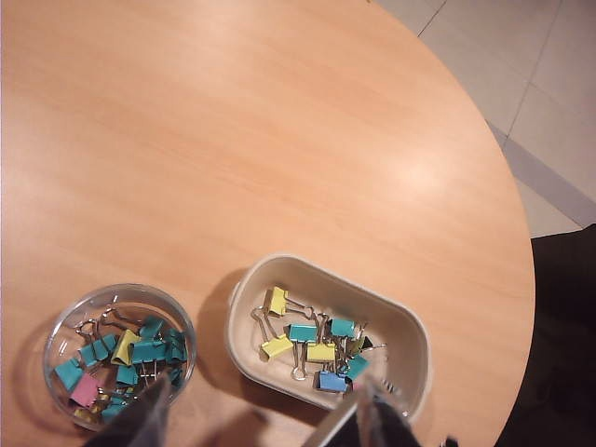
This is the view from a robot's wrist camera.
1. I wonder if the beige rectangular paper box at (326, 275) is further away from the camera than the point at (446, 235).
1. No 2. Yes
1. No
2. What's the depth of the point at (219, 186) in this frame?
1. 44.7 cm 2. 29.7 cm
1. 44.7 cm
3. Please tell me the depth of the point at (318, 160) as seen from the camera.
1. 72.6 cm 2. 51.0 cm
2. 51.0 cm
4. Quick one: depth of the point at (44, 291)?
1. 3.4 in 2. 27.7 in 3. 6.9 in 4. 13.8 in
4. 13.8 in
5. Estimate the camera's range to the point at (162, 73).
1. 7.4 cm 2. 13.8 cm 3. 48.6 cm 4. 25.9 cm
3. 48.6 cm
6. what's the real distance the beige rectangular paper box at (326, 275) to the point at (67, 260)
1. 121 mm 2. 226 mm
2. 226 mm
